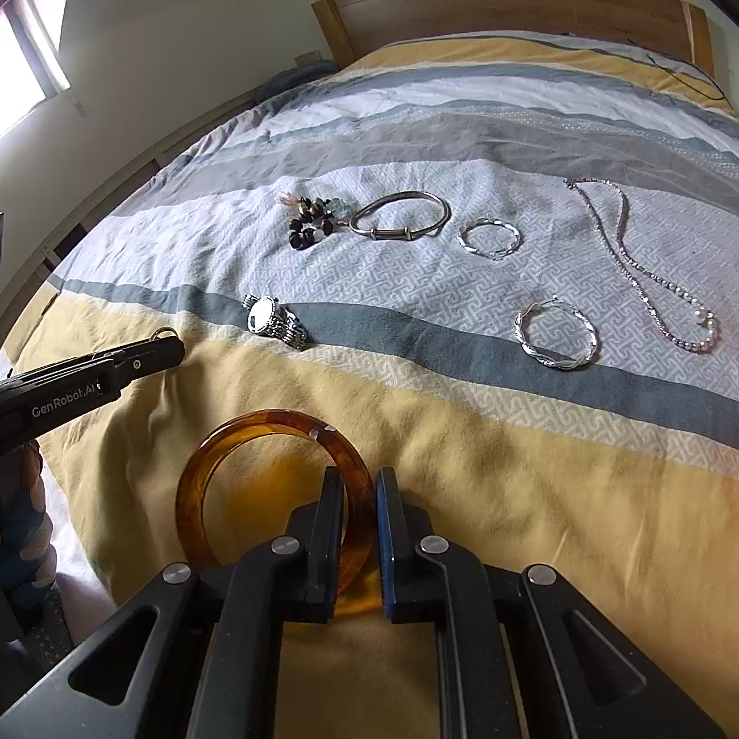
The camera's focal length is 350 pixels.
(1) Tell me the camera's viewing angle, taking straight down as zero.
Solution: approximately 39°
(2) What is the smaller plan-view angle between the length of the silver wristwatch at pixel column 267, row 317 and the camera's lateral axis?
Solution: approximately 49°
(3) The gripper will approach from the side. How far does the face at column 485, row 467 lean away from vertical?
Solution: approximately 90°
